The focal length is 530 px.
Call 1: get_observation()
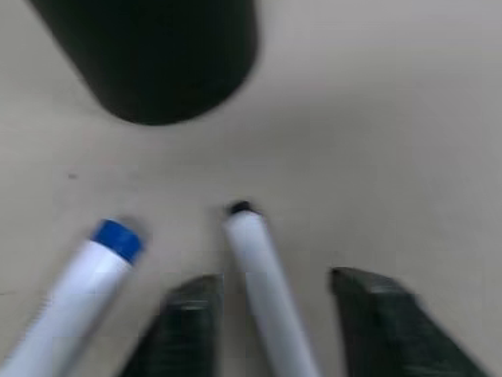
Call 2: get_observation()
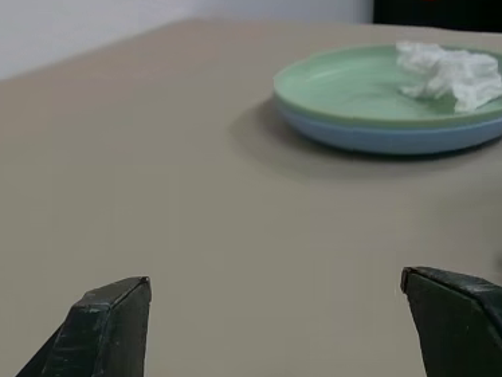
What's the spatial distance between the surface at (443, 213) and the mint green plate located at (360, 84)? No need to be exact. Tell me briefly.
About 202 mm, straight-line.
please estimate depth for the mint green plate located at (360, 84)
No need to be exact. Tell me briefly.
Its depth is about 459 mm.
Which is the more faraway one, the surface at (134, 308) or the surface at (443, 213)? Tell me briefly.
The surface at (443, 213) is the more distant one.
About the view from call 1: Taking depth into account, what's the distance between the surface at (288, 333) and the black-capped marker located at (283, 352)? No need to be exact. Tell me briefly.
Estimated: 4 mm.
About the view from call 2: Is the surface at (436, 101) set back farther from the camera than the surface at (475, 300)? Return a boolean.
true
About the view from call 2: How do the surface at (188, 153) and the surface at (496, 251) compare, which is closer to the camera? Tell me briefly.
Should be the surface at (496, 251).
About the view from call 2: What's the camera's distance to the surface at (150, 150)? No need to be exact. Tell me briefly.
Close to 391 mm.
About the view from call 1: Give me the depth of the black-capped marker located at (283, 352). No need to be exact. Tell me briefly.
The black-capped marker located at (283, 352) sits about 114 mm away.
